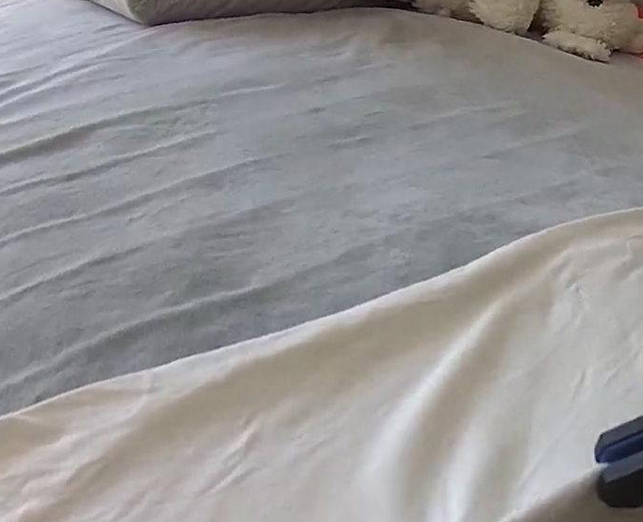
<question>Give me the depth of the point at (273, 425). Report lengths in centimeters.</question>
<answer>Approx. 21.5 centimeters</answer>
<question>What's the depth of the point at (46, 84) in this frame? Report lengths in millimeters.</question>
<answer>Approx. 574 millimeters</answer>
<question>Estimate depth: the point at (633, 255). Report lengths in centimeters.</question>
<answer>Approx. 31.3 centimeters</answer>
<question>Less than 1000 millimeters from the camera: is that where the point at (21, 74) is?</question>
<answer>Yes</answer>
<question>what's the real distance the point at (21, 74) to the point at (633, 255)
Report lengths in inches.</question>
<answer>Approx. 21.7 inches</answer>
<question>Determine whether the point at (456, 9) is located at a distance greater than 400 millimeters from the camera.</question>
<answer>Yes</answer>
